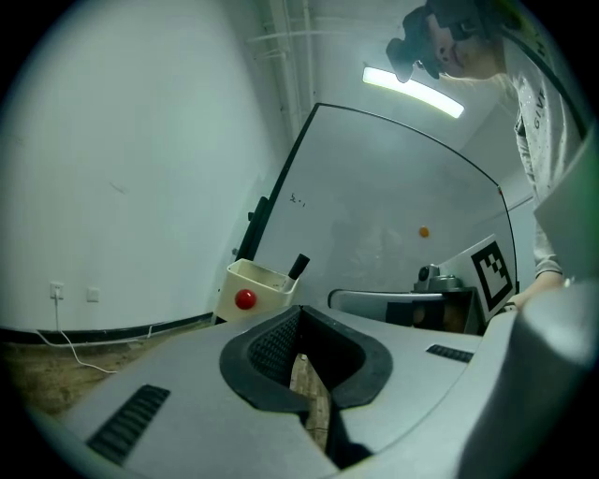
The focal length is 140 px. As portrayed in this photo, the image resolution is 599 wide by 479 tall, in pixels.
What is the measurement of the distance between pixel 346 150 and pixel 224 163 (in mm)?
1471

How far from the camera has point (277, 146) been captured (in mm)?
2321

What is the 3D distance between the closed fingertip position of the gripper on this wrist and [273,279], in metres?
0.166

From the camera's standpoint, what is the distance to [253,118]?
4.889ft

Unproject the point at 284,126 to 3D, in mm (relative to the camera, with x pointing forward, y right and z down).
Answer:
(2282, -304, -2141)

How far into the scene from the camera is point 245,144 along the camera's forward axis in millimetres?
1566

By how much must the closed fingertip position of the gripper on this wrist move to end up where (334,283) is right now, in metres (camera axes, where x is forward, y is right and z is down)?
(0.204, 0.072, 0.053)

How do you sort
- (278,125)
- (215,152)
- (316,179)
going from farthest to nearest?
(278,125), (215,152), (316,179)

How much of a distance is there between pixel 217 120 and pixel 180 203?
2.960 ft

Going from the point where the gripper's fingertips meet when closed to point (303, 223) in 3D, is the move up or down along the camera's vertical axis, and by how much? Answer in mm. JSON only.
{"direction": "up", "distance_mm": 92}

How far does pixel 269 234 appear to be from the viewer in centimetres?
34.9

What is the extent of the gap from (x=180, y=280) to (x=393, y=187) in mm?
1835

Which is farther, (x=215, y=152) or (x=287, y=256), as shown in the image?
(x=215, y=152)

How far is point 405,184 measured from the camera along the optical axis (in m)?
0.388

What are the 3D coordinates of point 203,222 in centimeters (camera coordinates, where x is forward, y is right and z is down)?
(133.6, -103.0, -17.4)

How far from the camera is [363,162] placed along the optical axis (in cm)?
41.1

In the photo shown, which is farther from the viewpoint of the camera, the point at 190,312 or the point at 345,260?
the point at 190,312

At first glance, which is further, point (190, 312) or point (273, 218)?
point (190, 312)

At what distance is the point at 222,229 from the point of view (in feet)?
5.436

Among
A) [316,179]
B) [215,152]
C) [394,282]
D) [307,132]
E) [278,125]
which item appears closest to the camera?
[394,282]

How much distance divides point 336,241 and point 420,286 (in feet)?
0.734

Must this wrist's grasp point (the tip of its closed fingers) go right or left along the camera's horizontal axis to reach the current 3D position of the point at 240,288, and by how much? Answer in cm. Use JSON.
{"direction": "left", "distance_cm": 10.5}

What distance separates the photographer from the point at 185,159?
3.000 ft

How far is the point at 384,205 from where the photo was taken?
36.8 centimetres

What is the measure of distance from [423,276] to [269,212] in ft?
1.120

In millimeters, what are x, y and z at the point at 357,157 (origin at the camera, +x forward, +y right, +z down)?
(417, 194, -271)

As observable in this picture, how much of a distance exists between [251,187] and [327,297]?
81.05 inches
